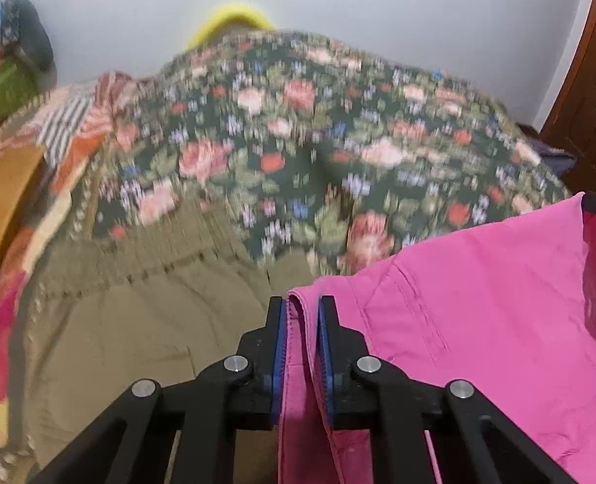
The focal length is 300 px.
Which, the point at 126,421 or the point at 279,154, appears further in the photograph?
the point at 279,154

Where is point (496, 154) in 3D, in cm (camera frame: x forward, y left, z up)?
(31.1, -25.2, 10.9)

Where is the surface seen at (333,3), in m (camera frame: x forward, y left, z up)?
(0.978, -0.146, 1.006)

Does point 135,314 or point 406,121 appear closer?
point 135,314

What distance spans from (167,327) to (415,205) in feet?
0.67

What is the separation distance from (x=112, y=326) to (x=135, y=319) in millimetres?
18

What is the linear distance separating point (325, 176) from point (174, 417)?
0.839 feet

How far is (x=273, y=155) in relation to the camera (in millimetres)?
333

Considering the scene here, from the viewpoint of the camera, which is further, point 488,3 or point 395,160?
point 488,3

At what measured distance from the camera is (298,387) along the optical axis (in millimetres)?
119

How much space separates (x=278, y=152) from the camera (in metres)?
0.34

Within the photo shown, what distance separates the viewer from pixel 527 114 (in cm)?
159.1

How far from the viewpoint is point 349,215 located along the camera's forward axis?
0.798 ft

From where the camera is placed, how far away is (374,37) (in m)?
1.13

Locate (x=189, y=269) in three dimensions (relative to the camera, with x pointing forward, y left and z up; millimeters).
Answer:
(195, 74, -19)

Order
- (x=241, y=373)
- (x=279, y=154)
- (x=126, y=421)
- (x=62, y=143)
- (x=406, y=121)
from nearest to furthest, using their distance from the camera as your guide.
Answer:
(x=126, y=421) → (x=241, y=373) → (x=279, y=154) → (x=406, y=121) → (x=62, y=143)

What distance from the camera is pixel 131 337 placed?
0.16 m

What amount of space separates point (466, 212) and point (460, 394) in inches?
8.17

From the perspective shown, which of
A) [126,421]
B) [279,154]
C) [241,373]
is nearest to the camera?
[126,421]

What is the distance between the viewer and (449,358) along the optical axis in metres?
0.14

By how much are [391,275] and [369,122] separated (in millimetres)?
255

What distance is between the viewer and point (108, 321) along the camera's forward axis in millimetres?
162

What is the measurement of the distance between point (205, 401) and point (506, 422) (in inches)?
2.85
